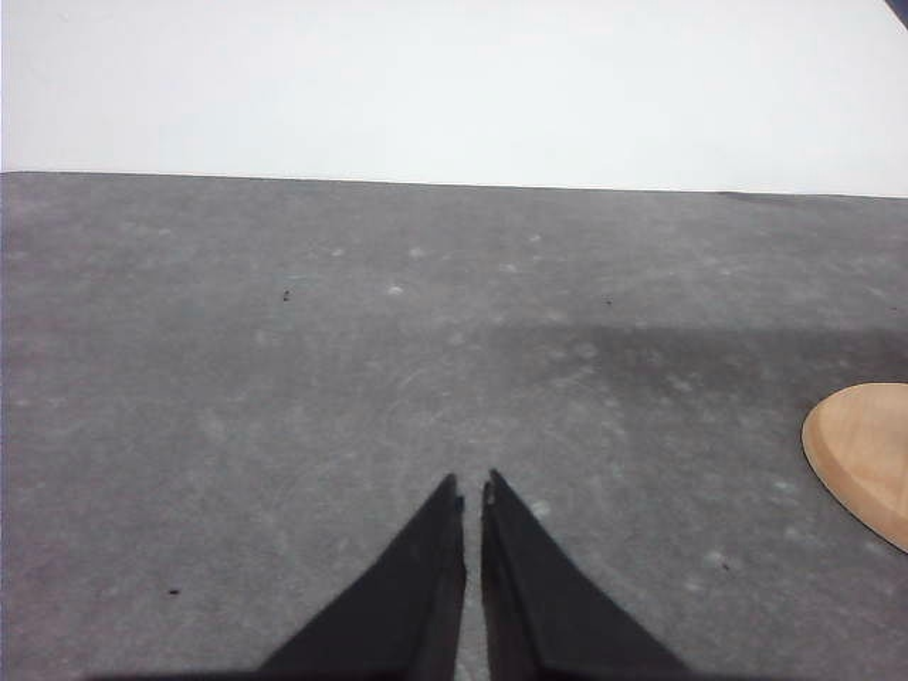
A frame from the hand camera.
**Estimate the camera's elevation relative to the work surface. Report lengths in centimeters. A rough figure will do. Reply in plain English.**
The camera is at 21 cm.

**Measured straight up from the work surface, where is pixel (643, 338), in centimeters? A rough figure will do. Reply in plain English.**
Its height is 0 cm.

